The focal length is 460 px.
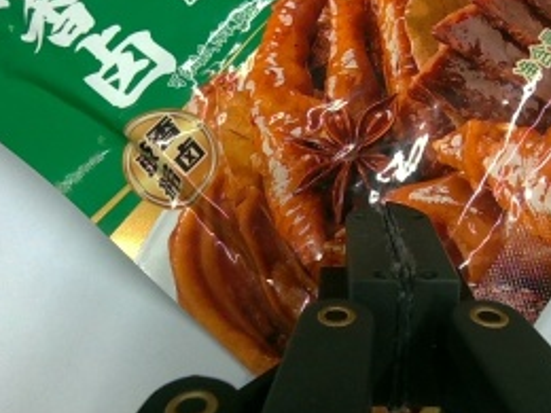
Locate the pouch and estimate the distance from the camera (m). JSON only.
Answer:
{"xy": [318, 96], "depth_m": 0.120}

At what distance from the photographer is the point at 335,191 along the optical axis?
4.50 inches

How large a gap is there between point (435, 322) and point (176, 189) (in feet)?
0.23

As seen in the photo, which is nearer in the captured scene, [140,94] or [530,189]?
[530,189]

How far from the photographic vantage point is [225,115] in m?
0.12

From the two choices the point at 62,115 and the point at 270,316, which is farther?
the point at 62,115

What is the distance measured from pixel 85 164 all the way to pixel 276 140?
0.05m

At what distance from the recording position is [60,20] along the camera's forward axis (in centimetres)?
14.1

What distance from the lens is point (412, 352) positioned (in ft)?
0.24

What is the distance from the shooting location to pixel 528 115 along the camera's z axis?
111 millimetres

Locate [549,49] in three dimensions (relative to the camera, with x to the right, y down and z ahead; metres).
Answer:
(0.075, -0.043, 0.117)

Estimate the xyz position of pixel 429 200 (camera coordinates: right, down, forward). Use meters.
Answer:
(0.038, -0.002, 0.110)

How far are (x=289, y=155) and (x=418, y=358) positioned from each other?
0.199ft

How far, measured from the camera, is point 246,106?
12.2 centimetres

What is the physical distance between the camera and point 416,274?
7.3 cm

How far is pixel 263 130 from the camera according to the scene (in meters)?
0.12
